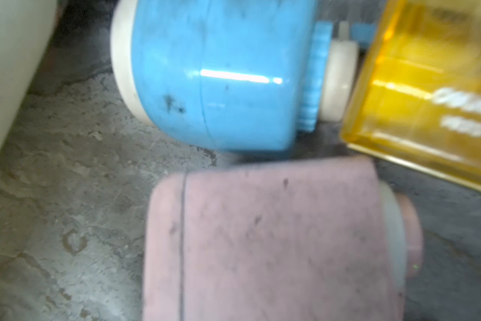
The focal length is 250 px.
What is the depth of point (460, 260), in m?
0.100
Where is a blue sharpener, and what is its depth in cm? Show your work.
Location: (216, 61)
Edges: (112, 64), (356, 64)
Span in pixels = 356 - 112 = 244 px
Real span ≈ 7.7 cm
Depth = focal length × real span / span in pixels = 250 × 7.7 / 244 = 7.9 cm
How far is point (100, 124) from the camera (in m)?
0.135
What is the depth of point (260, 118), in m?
0.078
